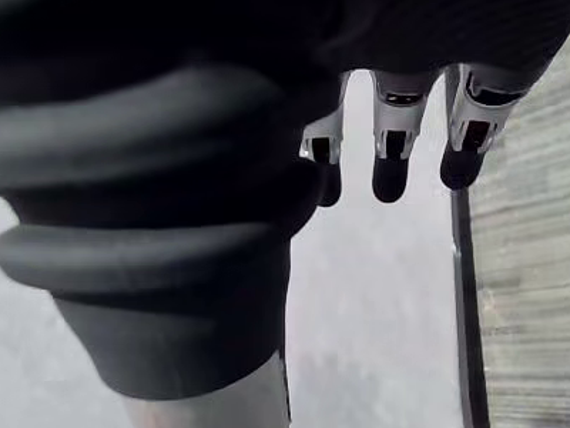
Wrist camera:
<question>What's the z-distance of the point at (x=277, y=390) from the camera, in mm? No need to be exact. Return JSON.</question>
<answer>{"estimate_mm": 69}</answer>
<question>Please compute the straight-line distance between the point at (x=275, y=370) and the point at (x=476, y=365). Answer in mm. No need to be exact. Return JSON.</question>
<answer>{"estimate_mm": 681}</answer>
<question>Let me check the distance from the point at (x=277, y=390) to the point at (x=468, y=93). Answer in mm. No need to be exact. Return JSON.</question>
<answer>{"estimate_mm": 83}</answer>
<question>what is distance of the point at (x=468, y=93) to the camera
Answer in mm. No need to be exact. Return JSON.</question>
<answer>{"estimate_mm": 106}</answer>
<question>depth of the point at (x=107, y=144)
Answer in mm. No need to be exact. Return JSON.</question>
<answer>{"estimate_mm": 48}</answer>
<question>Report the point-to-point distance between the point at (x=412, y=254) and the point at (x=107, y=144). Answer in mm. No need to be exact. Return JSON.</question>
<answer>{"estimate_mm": 599}</answer>
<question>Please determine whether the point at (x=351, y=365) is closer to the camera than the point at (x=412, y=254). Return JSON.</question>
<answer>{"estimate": true}</answer>
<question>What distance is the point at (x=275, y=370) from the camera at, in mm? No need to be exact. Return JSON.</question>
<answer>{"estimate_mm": 68}</answer>
